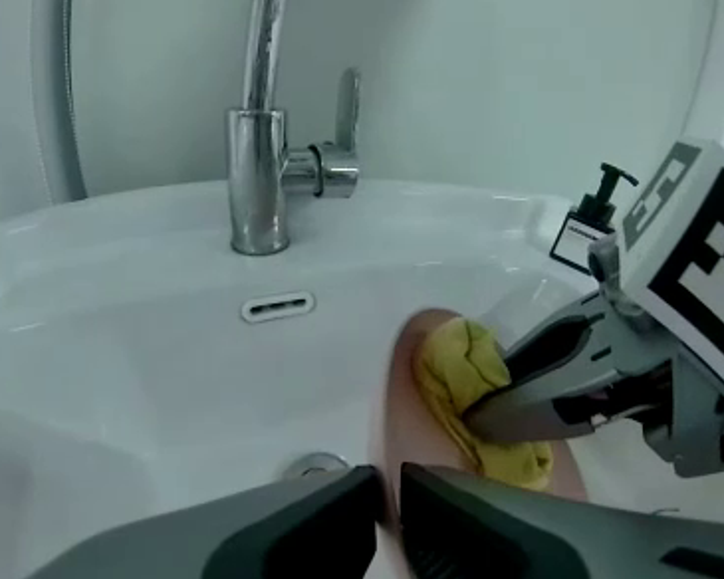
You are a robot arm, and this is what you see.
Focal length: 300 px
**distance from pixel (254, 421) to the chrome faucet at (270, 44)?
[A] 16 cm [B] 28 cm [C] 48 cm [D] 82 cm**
B

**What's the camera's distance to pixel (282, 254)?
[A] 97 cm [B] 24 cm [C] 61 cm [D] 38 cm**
B

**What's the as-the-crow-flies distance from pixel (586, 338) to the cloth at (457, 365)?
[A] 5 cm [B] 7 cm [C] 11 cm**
B

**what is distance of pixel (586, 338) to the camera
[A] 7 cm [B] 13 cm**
B

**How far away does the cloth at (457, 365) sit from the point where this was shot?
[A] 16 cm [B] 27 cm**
A

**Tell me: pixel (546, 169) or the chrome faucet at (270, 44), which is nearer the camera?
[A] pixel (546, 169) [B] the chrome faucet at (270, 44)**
B

